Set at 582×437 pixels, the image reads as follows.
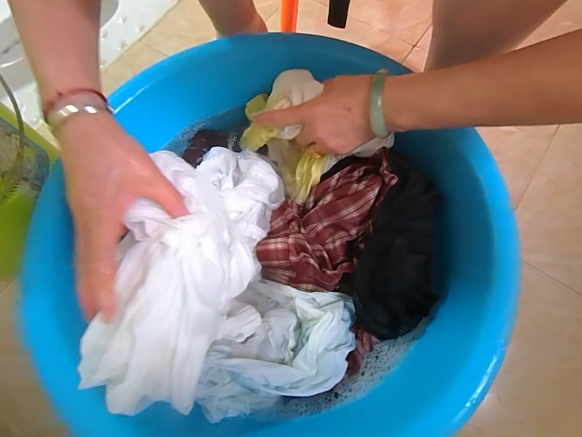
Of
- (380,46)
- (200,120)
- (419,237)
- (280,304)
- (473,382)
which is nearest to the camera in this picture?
(473,382)

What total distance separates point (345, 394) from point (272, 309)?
0.123 metres

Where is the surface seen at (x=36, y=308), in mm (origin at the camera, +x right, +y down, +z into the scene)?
(-244, 86, 275)

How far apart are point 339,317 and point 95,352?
0.231 meters

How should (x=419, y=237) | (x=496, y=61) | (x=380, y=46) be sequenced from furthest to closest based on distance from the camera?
(x=380, y=46) > (x=419, y=237) > (x=496, y=61)

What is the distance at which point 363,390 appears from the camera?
319 mm

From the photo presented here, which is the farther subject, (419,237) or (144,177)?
(419,237)

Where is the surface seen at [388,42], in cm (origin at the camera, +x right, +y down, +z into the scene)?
(19.9, -36.0, 58.8)

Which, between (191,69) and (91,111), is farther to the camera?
(191,69)

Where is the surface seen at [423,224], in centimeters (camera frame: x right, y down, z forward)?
(15.0, 0.7, 32.7)

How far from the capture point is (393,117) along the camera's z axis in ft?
0.916

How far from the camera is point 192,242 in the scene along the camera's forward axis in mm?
268

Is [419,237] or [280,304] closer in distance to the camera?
[419,237]

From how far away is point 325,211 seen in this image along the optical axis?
0.365m

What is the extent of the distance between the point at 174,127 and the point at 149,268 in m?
0.249

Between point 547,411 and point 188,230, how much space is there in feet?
1.700

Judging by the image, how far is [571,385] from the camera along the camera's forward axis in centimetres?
39.4

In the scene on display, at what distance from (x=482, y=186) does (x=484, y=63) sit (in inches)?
5.24

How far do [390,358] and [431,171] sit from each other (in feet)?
0.730

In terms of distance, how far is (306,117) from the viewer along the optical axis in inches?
12.44

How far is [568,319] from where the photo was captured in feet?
1.379

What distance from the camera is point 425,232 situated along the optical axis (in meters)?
0.326

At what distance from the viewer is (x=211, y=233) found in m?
0.283
